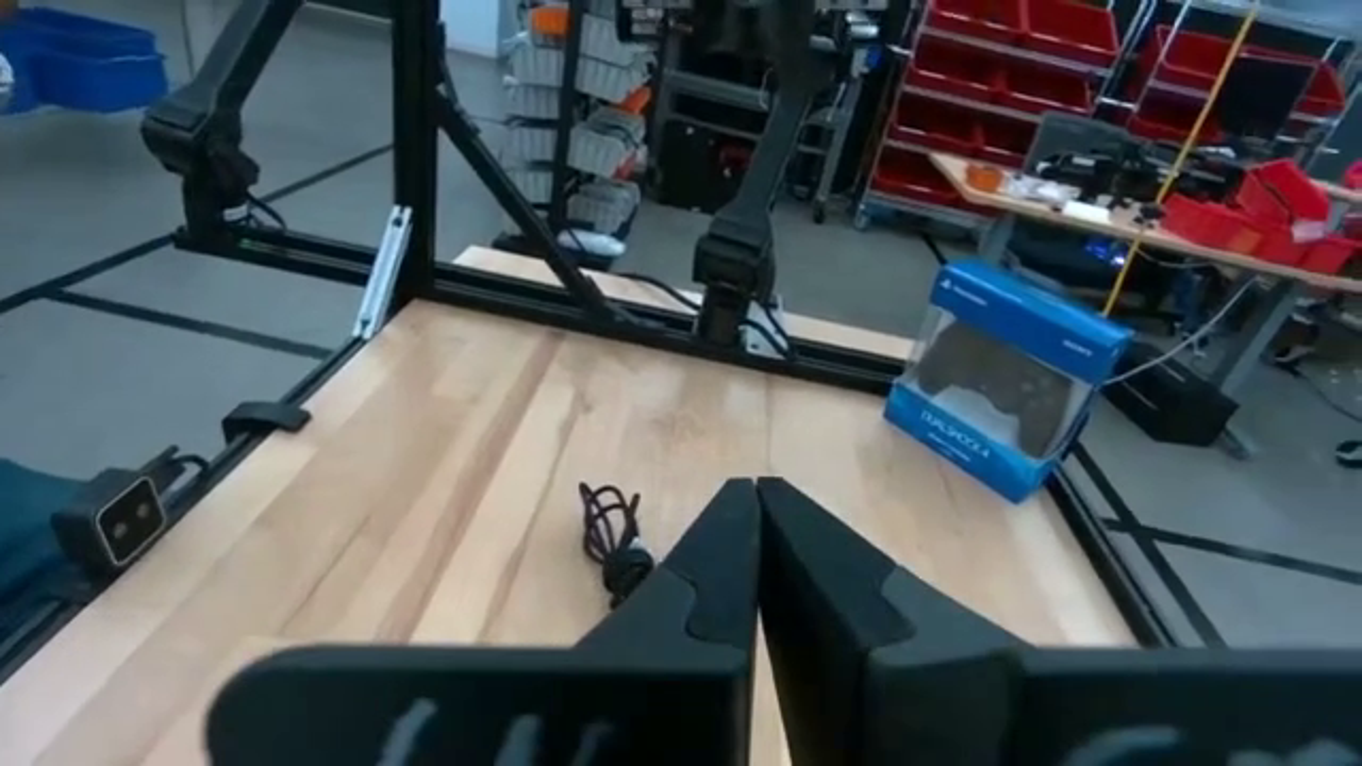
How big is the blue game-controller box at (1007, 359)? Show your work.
Physical span ≈ 19.2 cm
Edge pixels: (956, 462), (1042, 289)
Apparent span = sqrt((1042 - 956)^2 + (462 - 289)^2) = 193 px
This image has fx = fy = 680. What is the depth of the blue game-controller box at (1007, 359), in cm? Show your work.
Depth = focal length * physical span / apparent span = 680 * 19.2 / 193 = 67.6 cm
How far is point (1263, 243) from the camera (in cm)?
228.8
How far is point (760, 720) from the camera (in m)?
0.421
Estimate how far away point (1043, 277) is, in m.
2.991
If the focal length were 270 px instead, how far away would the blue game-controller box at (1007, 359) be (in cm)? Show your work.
Depth = focal length * physical span / apparent span = 270 * 19.2 / 193 = 26.9 cm
